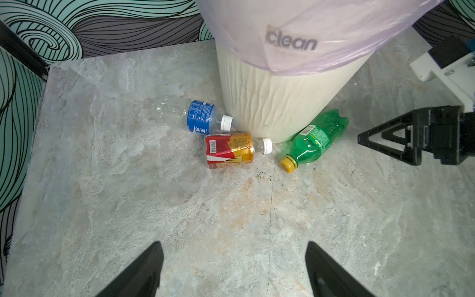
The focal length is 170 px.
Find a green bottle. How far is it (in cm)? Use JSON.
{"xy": [312, 141], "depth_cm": 31.9}
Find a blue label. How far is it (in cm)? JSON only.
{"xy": [198, 121], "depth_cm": 33.2}
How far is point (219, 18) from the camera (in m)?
0.18
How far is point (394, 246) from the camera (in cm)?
30.7
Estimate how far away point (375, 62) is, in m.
0.49
